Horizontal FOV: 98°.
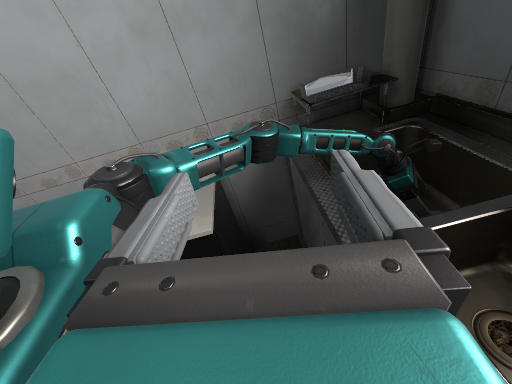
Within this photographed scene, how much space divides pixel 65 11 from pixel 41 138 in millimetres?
483

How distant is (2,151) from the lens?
0.415 ft

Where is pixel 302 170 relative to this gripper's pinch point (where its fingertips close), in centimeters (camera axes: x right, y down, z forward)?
(14.7, -6.1, 56.4)

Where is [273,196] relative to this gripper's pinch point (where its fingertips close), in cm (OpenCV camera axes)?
(9.2, 3.3, 105.0)

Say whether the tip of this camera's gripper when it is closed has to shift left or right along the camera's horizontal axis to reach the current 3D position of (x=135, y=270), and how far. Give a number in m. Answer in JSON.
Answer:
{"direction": "left", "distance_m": 0.041}

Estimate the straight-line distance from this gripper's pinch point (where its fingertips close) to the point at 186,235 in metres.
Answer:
0.059

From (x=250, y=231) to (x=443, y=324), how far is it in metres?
1.310

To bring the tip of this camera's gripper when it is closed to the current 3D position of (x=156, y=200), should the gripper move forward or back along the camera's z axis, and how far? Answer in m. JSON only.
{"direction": "back", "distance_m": 0.030}

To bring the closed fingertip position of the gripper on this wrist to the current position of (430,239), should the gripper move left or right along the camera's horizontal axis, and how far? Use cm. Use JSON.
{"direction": "right", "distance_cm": 5.3}

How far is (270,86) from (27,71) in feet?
2.787

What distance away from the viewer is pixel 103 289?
0.217 ft

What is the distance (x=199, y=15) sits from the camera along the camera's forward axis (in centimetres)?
73.2

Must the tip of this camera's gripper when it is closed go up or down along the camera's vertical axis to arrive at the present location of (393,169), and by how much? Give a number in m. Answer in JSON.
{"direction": "up", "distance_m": 0.047}

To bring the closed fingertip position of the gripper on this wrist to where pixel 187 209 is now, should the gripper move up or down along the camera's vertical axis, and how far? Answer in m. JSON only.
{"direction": "down", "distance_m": 0.020}

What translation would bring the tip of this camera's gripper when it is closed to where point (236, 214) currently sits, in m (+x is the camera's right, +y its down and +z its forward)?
(-0.112, 0.134, 1.091)

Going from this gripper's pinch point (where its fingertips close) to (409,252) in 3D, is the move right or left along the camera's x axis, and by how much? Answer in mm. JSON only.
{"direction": "right", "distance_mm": 38}

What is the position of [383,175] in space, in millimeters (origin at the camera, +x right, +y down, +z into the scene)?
(347, -45, 606)

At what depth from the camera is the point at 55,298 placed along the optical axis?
0.577 ft

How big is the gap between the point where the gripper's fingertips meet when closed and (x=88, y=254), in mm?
188

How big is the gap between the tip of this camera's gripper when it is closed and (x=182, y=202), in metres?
0.053
